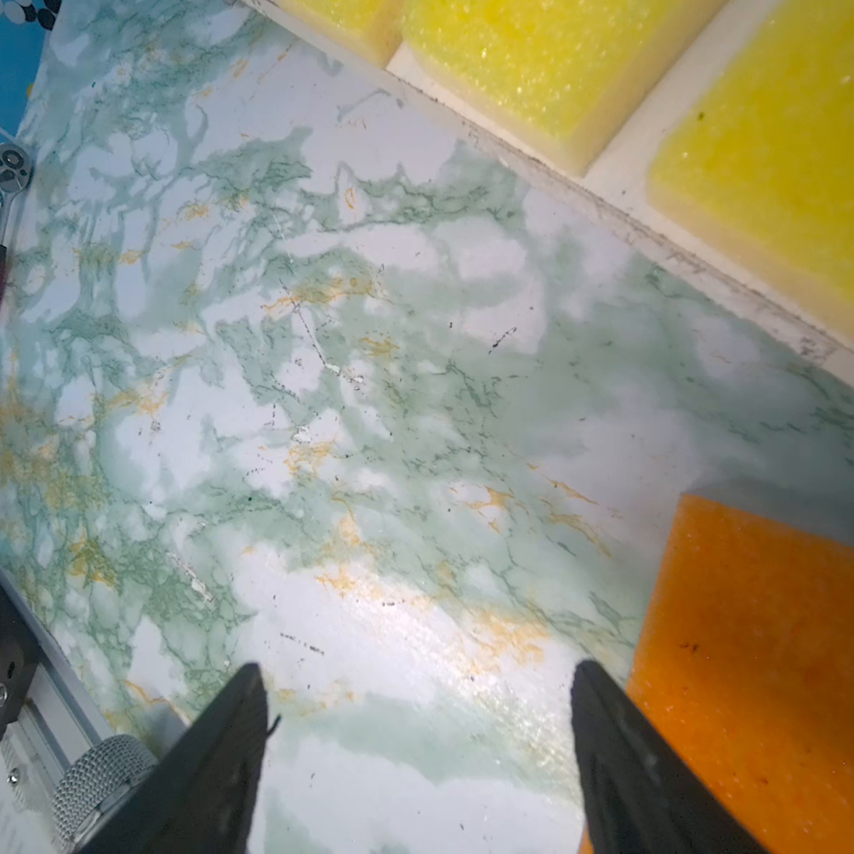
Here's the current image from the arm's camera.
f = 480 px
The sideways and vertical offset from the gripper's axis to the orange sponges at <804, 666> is 10.5 cm right and 2.8 cm down.
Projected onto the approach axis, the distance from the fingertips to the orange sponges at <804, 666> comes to 2.4 cm.
